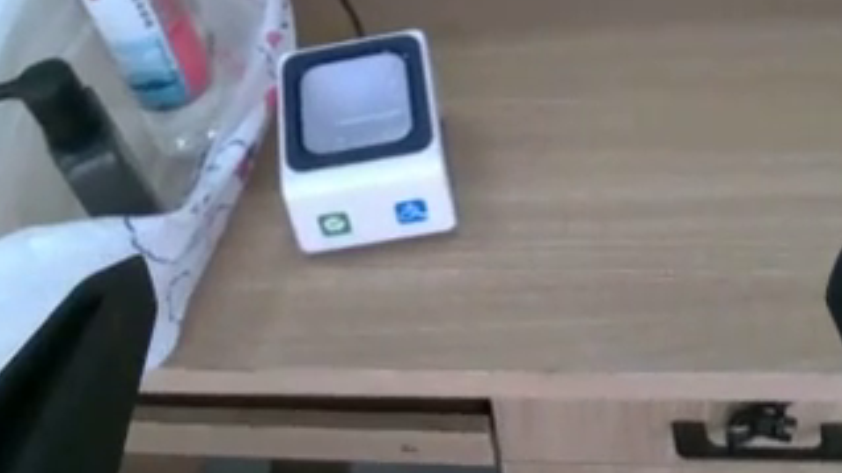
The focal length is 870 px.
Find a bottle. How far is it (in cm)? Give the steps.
Pixel: (91, 154)
Edge pixels: (58, 166), (110, 121)
Span in pixels = √((110 - 58)² + (166 - 121)²) = 69 px
Physical span ≈ 3.7 cm
Depth = focal length · physical span / span in pixels = 870 · 3.7 / 69 = 46.7 cm
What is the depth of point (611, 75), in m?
0.585
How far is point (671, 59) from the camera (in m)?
0.585
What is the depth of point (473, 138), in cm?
56.8
